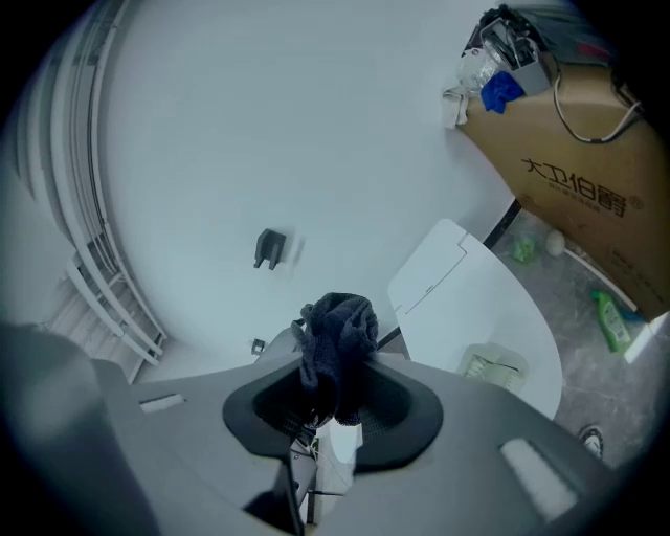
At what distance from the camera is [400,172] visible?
1.649 feet

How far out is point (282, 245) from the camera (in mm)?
698

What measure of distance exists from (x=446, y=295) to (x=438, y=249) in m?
0.171

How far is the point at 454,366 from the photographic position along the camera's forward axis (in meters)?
0.315

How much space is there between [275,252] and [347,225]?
32.7 cm

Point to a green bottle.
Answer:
[612, 320]

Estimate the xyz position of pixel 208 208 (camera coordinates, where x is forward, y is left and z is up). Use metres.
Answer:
(0.576, 0.583, 0.289)

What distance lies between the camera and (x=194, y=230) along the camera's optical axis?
638 mm

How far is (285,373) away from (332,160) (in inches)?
23.88

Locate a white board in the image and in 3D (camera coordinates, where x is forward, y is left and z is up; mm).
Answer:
(461, 297), at (370, -349, -72)

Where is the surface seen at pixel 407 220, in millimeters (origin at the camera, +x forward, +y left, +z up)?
(626, -307, 222)

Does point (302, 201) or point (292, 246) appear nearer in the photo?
point (302, 201)

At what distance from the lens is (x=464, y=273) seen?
0.379 meters

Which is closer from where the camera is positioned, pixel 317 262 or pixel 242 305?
pixel 317 262

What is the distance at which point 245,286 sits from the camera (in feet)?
2.874

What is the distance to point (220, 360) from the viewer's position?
5.896 feet

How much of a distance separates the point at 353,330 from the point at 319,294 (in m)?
0.843

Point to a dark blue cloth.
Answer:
(336, 333)

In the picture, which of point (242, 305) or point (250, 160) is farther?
point (242, 305)

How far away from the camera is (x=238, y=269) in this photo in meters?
0.798
